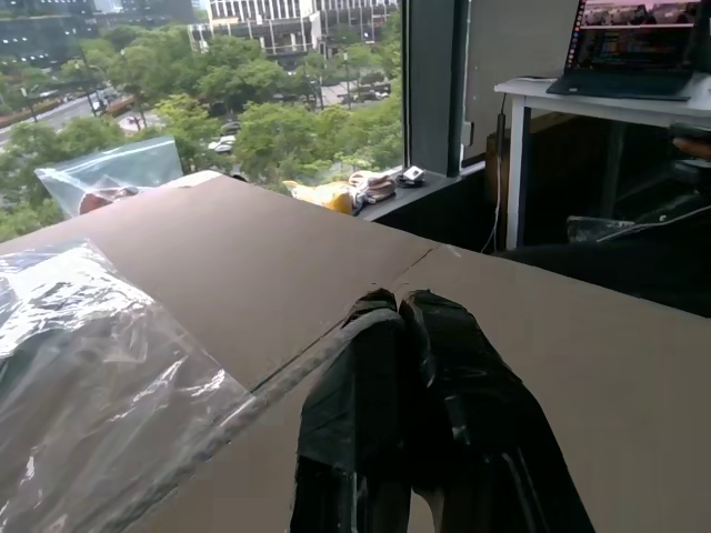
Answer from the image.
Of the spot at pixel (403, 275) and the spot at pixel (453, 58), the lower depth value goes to the spot at pixel (403, 275).
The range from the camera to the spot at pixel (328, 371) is 72mm.
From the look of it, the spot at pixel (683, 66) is 1095mm from the camera.
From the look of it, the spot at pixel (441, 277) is 365mm from the camera.
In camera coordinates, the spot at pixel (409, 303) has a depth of 88mm.
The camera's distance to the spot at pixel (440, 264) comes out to 382mm.
